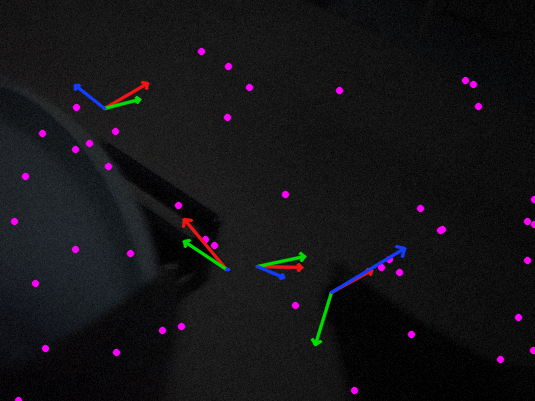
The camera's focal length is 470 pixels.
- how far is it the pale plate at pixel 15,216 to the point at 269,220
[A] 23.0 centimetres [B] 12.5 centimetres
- A
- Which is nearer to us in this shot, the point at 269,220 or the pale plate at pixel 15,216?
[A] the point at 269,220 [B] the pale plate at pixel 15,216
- B
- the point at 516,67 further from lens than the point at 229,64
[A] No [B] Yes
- B
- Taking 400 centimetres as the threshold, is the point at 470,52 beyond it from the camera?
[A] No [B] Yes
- A
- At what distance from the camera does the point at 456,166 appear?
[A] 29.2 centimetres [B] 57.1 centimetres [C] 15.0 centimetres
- B
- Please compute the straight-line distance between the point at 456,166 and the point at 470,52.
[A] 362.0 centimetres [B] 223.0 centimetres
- B
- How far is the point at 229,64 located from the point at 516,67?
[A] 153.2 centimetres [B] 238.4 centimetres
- B
